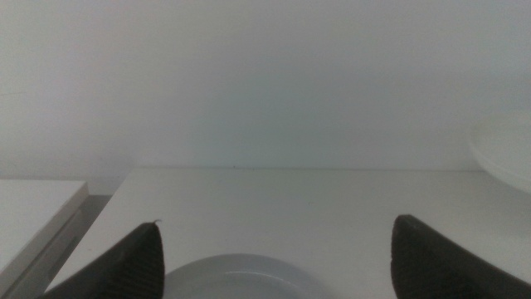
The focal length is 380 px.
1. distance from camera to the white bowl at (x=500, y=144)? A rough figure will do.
590 mm
